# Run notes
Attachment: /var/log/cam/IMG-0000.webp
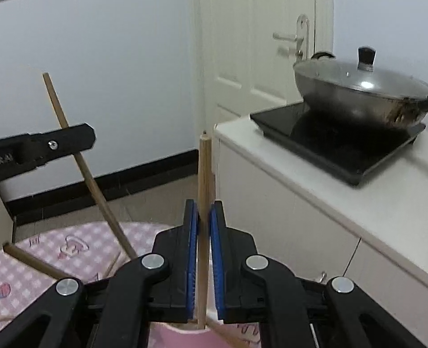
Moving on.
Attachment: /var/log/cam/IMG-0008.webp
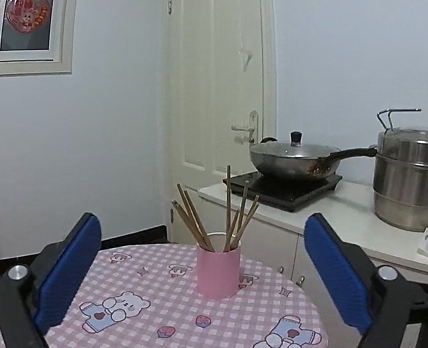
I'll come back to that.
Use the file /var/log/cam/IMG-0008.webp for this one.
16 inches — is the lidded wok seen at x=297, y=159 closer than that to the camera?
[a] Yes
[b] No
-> [b]
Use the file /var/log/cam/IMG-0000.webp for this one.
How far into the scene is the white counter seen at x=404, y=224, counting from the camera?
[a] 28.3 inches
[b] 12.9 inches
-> [b]
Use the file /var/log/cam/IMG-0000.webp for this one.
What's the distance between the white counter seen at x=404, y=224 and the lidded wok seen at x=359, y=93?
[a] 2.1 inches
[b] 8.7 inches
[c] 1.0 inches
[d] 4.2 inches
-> [b]
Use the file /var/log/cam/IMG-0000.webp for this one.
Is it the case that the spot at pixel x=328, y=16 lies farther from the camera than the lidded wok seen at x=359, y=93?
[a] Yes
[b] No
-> [a]
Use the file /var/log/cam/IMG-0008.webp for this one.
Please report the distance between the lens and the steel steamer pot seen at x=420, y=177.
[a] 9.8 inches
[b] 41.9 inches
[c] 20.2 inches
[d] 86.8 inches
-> [c]
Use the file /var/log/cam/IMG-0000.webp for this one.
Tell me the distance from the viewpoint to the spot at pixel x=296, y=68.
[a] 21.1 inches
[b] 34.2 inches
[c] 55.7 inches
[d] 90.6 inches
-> [a]
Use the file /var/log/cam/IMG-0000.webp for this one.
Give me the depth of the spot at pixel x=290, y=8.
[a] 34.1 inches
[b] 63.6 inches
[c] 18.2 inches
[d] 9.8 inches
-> [a]
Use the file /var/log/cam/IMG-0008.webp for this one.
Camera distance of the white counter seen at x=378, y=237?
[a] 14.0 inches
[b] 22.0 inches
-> [b]
